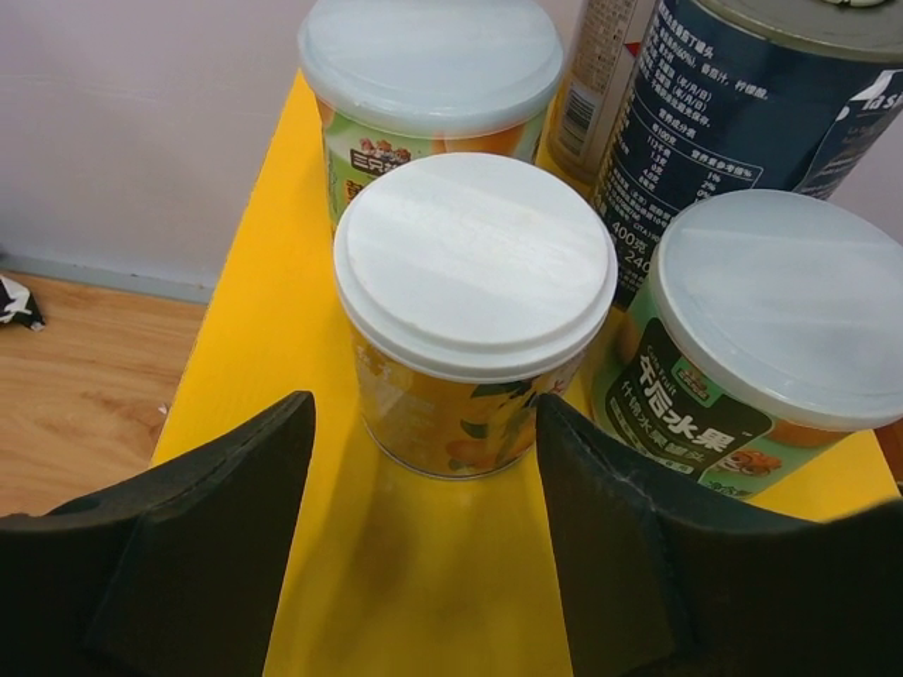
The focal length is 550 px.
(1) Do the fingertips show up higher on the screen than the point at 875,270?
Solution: No.
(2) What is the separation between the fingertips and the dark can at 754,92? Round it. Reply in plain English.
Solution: From the fingertips, the distance to the dark can at 754,92 comes to 11 cm.
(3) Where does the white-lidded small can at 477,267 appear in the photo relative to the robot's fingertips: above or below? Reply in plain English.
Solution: In the photo, the white-lidded small can at 477,267 is above the robot's fingertips.
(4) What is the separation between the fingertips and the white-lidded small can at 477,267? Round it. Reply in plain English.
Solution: From the fingertips, the distance to the white-lidded small can at 477,267 comes to 5 cm.
